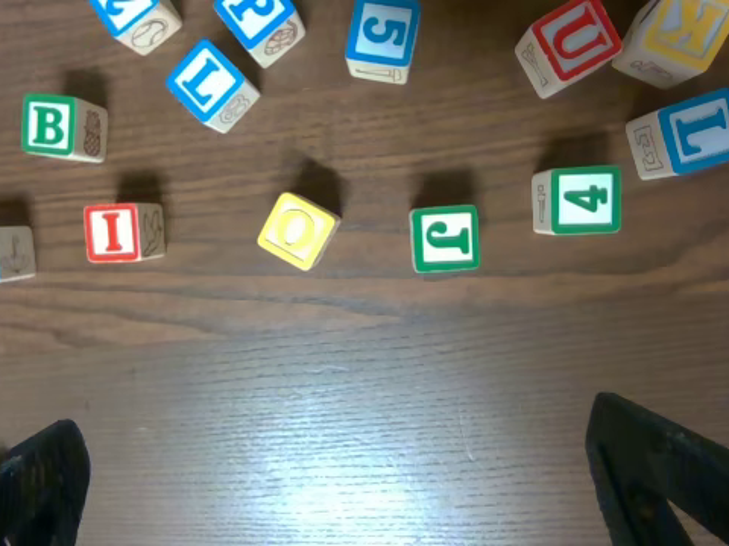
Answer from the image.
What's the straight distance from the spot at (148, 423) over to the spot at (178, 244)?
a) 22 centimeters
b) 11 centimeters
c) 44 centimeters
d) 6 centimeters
b) 11 centimeters

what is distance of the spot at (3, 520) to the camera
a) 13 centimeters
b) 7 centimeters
b) 7 centimeters

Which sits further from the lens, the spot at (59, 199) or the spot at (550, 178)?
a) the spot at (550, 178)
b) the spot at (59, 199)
b) the spot at (59, 199)

